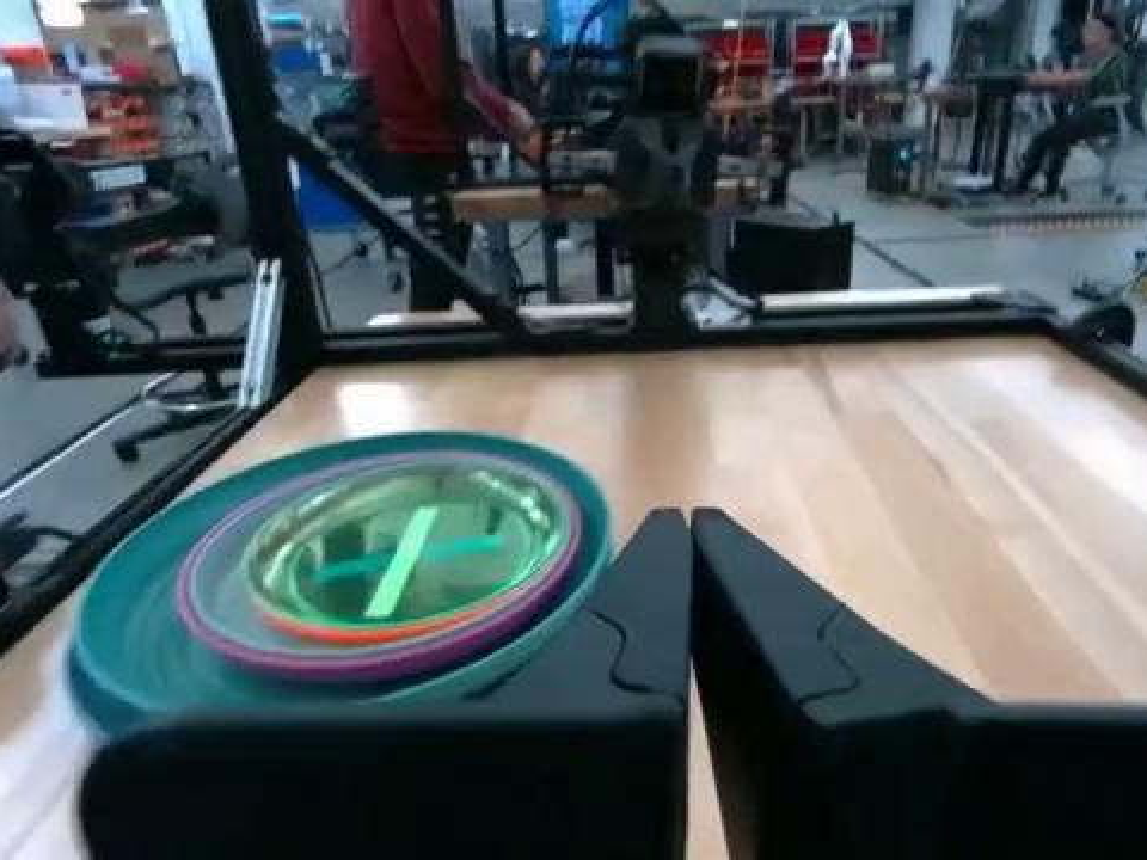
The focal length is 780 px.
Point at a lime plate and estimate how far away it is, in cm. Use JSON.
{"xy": [397, 488], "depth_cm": 43.6}
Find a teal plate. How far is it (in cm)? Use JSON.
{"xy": [146, 672], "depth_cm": 32.7}
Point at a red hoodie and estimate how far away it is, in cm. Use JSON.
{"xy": [419, 120], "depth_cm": 211.4}
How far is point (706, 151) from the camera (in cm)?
53.1
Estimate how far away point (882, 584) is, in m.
0.39
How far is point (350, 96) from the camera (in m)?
2.11
